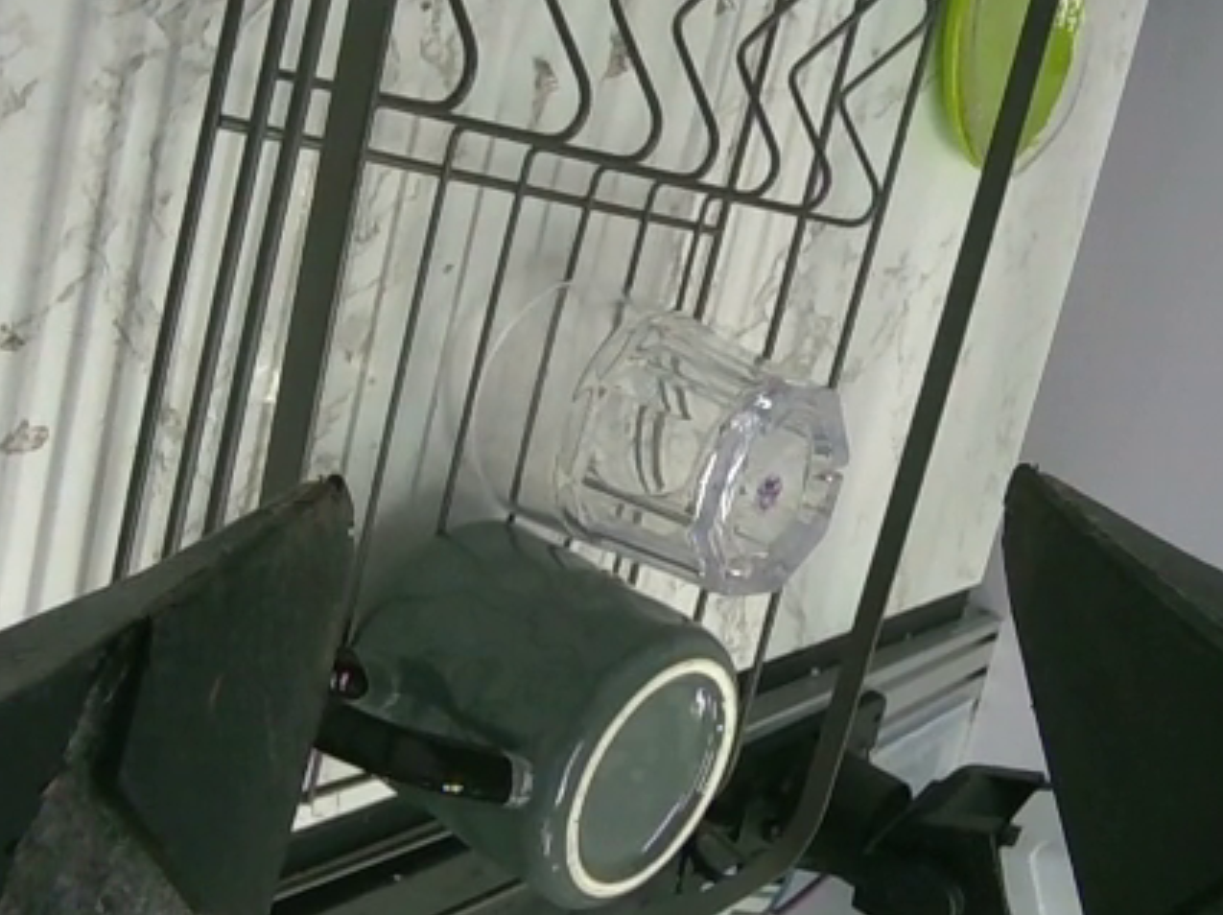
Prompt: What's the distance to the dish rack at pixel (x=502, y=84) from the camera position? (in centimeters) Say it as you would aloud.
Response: Thirty-five centimetres.

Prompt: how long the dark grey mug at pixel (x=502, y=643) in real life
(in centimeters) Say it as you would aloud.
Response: Twelve centimetres.

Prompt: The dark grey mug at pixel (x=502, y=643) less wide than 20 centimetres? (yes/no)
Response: Yes.

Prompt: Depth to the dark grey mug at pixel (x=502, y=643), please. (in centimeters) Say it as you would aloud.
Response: Thirty-one centimetres.

